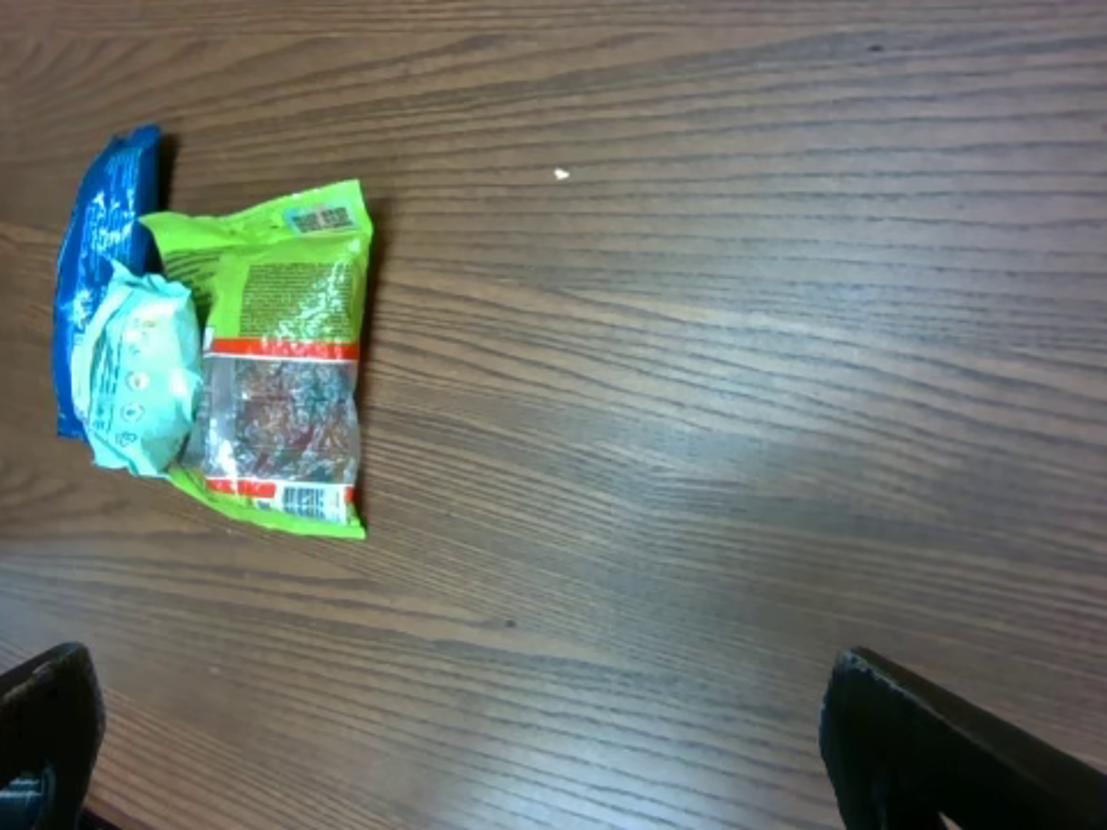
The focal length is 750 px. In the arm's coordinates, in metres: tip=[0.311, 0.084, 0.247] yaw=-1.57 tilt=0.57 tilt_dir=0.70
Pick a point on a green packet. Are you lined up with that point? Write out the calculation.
Green packet: pixel (266, 261)
Going straight down, the gripper lands at: (678, 488)
Gap right in the picture ~ -0.202 m
Gap up in the picture ~ 0.110 m
Picture right, in the arm's axes = (cos(yaw), sin(yaw)) = (cos(-1.57), sin(-1.57)) = (0.001, -1.000)
Picture up, in the arm's axes = (-sin(yaw), cos(yaw)) = (1.000, 0.001)
Move = gap right * picture right + gap up * picture up = -0.202 * (0.001, -1.000) + 0.110 * (1.000, 0.001) = (0.110, 0.202) m
Target = tip + move = (0.311, 0.084) + (0.110, 0.202) = (0.421, 0.286) m
Length of the move = sqrt(0.110**2 + 0.202**2) = 0.230 m
Lined up (within 0.02 m)? 0.230 >= 0.02, so no
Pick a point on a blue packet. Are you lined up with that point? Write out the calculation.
Blue packet: pixel (107, 240)
Going straight down, the gripper lands at: (678, 488)
Gap right in the picture ~ -0.314 m
Gap up in the picture ~ 0.130 m
Picture right, in the arm's axes = (cos(yaw), sin(yaw)) = (cos(-1.57), sin(-1.57)) = (0.001, -1.000)
Picture up, in the arm's axes = (-sin(yaw), cos(yaw)) = (1.000, 0.001)
Move = gap right * picture right + gap up * picture up = -0.314 * (0.001, -1.000) + 0.130 * (1.000, 0.001) = (0.130, 0.314) m
Target = tip + move = (0.311, 0.084) + (0.130, 0.314) = (0.441, 0.398) m
Length of the move = sqrt(0.130**2 + 0.314**2) = 0.340 m
Lined up (within 0.02 m)? 0.340 >= 0.02, so no
